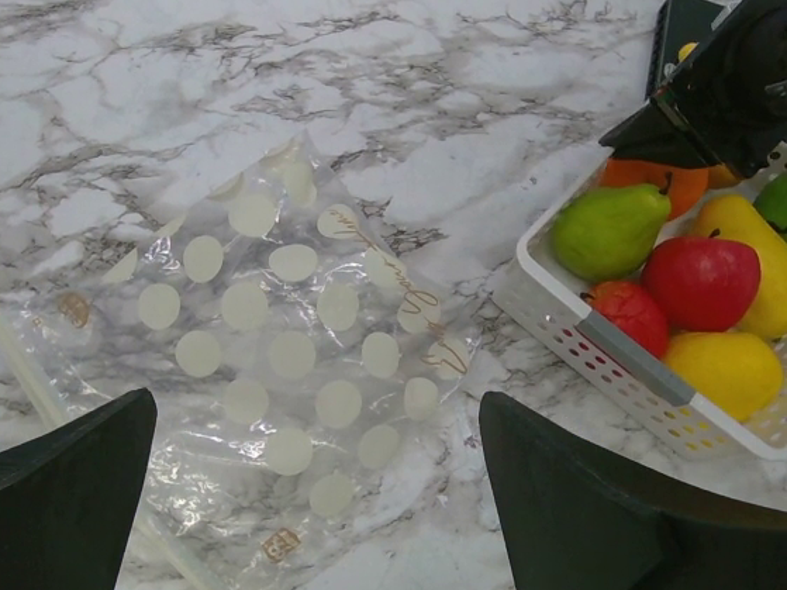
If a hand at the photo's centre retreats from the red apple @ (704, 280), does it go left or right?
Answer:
Left
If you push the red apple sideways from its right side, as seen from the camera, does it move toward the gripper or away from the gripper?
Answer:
Toward the gripper
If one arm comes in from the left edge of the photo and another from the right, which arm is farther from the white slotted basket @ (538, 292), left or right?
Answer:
Left
